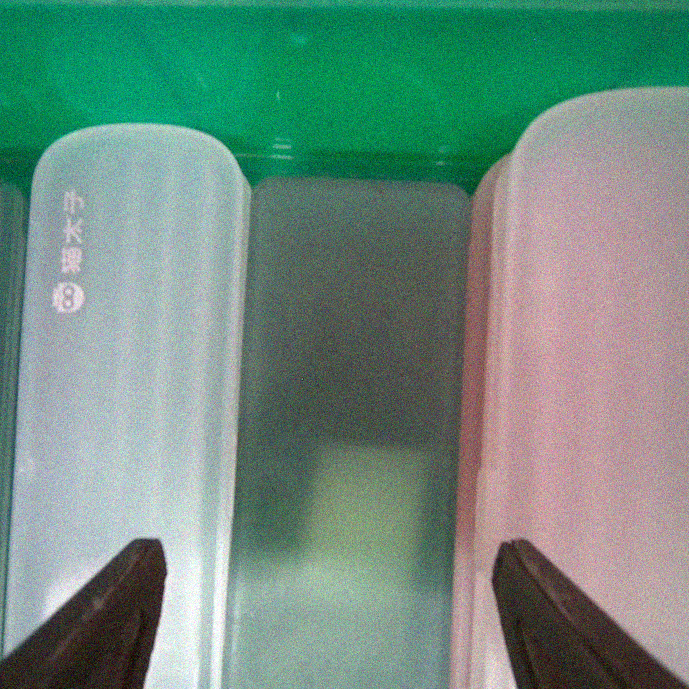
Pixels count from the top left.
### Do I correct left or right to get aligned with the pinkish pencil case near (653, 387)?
right

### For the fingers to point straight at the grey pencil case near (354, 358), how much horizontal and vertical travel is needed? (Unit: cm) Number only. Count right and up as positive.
[+0.2, +3.1]

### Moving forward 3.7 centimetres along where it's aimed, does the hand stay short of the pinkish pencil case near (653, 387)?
No.

